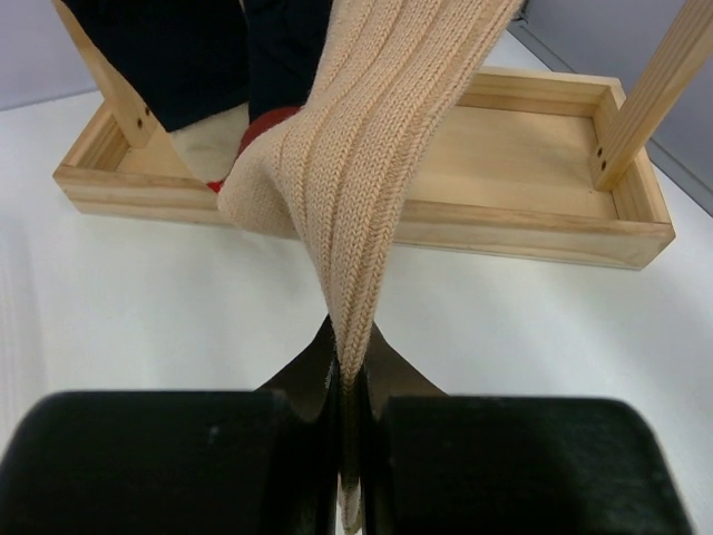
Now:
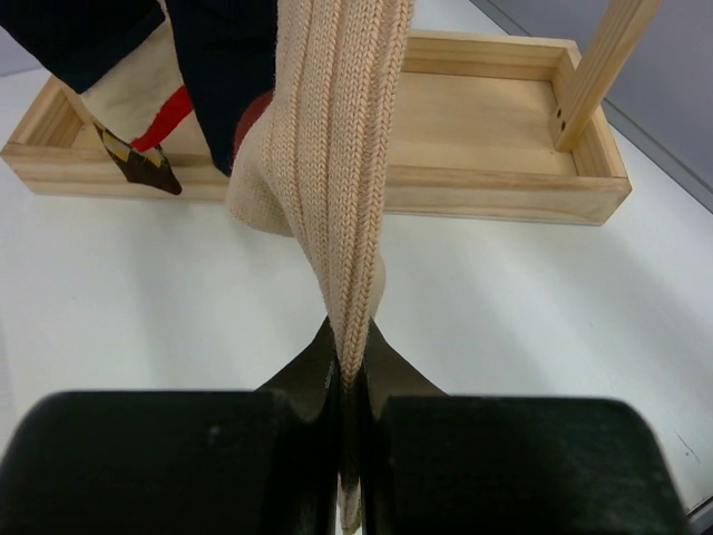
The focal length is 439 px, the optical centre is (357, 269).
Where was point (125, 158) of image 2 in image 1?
moved
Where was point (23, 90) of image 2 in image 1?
[79, 113]
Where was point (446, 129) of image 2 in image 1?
[482, 164]
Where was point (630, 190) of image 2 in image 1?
[673, 236]
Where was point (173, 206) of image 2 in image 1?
[209, 231]
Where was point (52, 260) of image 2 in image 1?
[92, 278]
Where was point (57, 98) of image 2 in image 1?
[108, 123]
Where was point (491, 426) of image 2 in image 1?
on the gripper
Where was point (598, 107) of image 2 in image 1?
[642, 149]
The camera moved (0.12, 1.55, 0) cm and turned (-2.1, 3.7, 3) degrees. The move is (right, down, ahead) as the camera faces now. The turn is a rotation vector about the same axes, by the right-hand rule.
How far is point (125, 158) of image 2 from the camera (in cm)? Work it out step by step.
Same point in image 1: it moved, so can't triangulate
Depth ≈ 35.1 cm
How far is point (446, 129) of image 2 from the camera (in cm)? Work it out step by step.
Same point in image 1: (482, 164)
Lens distortion: small
Corrected for the turn = (482, 164) rotated by (2.1, -3.7, -3) degrees = (447, 143)
Shift in y = 143 − 129 = 14 px
Pixels from centre = 143 − 269 = -126 px
Depth = (focal length × move down − pixels from centre × move ahead) ÷ shift = (439 × 1.55 − (-126) × 0) ÷ 14 = (680.45 − 0) ÷ 14 = 680.45 ÷ 14 = 48.6 cm
